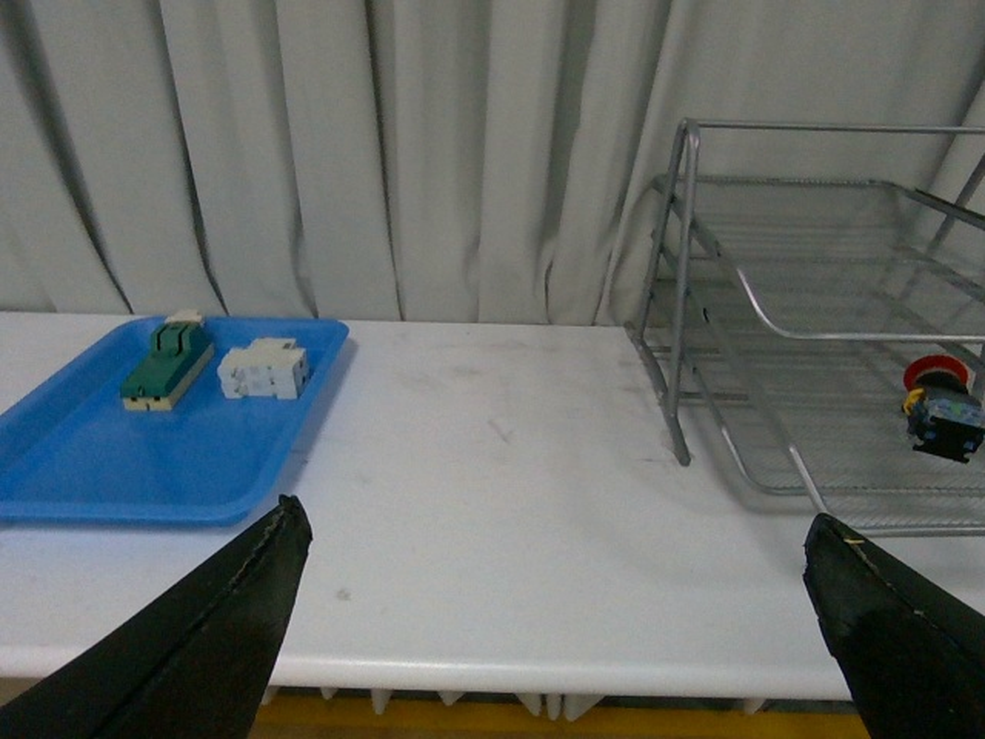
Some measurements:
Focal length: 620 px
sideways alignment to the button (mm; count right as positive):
+279
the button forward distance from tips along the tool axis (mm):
250
